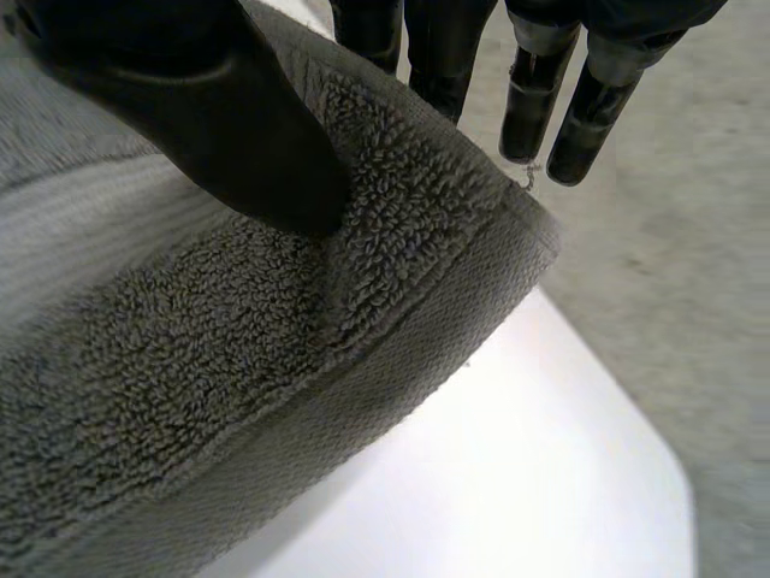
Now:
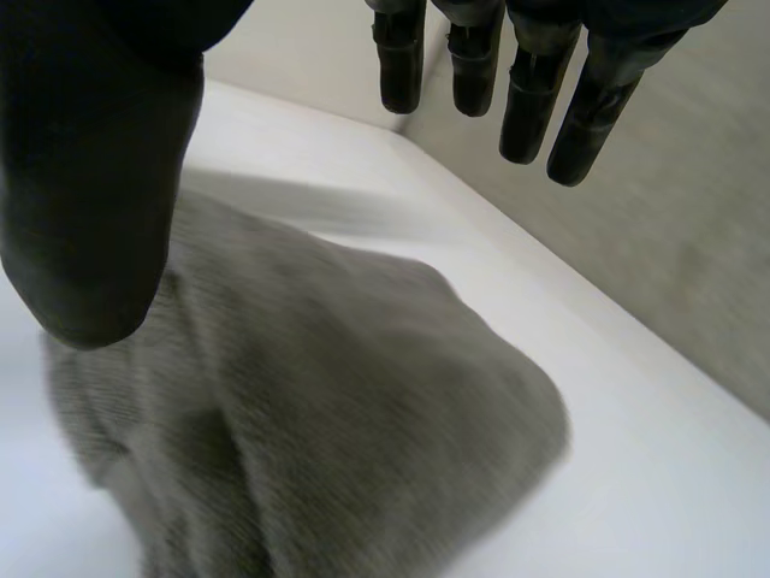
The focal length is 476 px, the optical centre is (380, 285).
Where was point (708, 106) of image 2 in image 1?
out of view
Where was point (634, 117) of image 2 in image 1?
out of view
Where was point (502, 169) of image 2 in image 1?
out of view
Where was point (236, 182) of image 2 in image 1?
out of view
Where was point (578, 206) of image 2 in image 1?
out of view
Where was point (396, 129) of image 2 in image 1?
out of view
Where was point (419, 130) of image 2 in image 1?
out of view
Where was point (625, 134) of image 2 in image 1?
out of view
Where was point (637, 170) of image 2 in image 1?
out of view
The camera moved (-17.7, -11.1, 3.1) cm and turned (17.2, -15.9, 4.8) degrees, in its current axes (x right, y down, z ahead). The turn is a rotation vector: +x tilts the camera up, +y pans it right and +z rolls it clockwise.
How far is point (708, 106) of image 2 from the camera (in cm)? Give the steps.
Match in image 1: out of view, so can't triangulate
Depth by eye ≈ 60.5 cm
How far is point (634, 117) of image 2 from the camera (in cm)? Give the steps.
Match in image 1: out of view, so can't triangulate
Depth by eye ≈ 66.9 cm
